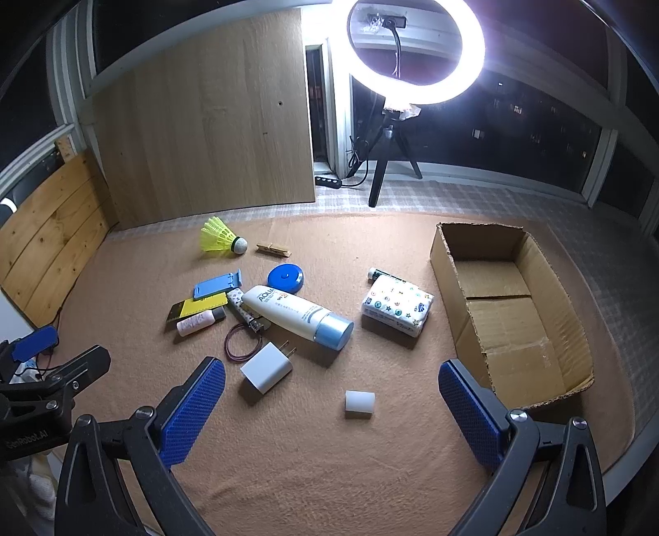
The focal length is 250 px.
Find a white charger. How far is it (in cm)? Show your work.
Pixel: (266, 367)
Edges: (259, 350), (283, 377)
Size in the image = √((283 − 259)² + (377 − 350)²) = 36 px
Physical size ≈ 3.9 cm
Distance = focal length × physical size ÷ size in the image = 250 × 3.9 ÷ 36 = 27.1 cm
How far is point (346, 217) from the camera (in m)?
0.450
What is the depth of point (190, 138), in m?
0.400
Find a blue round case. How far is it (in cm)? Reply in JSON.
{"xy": [285, 277], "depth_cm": 34.6}
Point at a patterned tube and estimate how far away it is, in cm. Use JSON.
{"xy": [243, 307], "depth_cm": 31.8}
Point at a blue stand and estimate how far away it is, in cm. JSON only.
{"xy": [216, 285], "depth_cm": 35.4}
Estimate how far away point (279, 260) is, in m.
0.389
